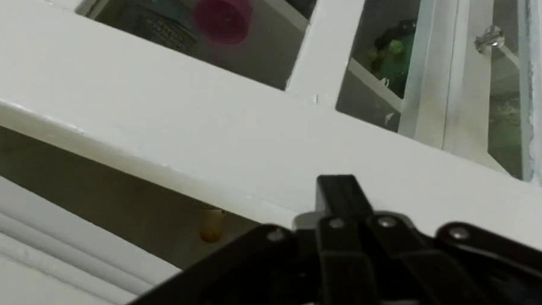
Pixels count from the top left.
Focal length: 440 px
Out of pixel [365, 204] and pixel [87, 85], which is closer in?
pixel [365, 204]

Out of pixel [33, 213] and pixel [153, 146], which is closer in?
pixel [153, 146]

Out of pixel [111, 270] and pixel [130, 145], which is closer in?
pixel [130, 145]

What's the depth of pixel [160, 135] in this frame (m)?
0.178

